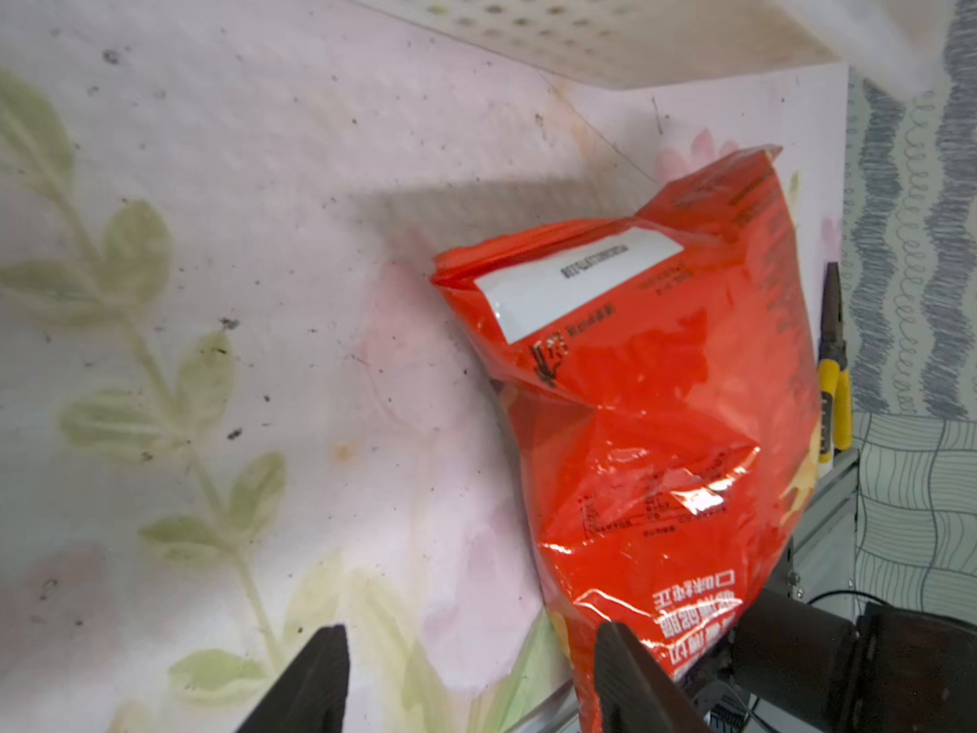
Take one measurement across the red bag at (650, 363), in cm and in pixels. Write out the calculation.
Physical size ~ 16.2 cm
Edges: (605, 220), (732, 621)
Size in pixels = sqrt((732 - 605)**2 + (621 - 220)**2) = 421 px
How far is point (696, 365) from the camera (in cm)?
13.9
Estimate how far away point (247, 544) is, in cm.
13.2
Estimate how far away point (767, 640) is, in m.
0.25
